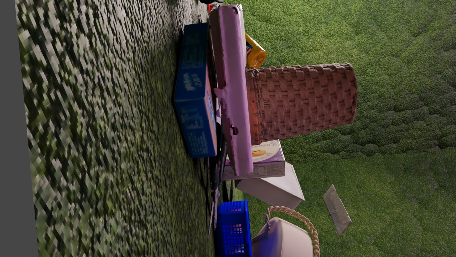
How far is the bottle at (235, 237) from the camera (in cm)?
68.6
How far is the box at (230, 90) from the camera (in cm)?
42.7
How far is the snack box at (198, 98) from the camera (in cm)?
38.9
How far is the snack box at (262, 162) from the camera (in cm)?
74.8
